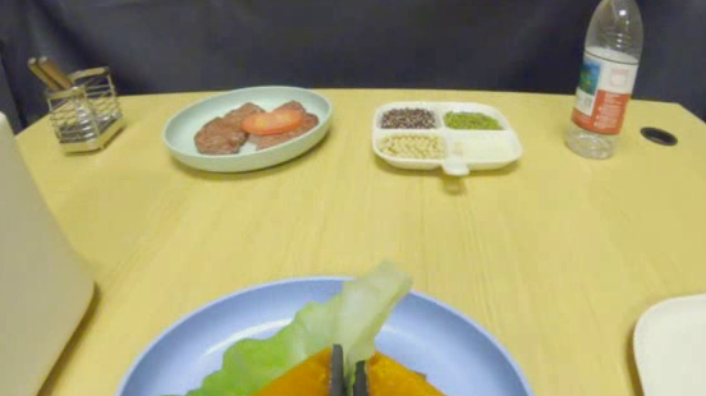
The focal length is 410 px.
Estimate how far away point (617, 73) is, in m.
0.363
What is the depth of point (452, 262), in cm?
29.1
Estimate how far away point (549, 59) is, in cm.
70.0
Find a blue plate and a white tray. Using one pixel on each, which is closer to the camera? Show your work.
Blue plate: pixel (431, 336), depth ≈ 20.8 cm
White tray: pixel (476, 148), depth ≈ 42.4 cm
Compare the depths: 20.8 < 42.4
Answer: blue plate
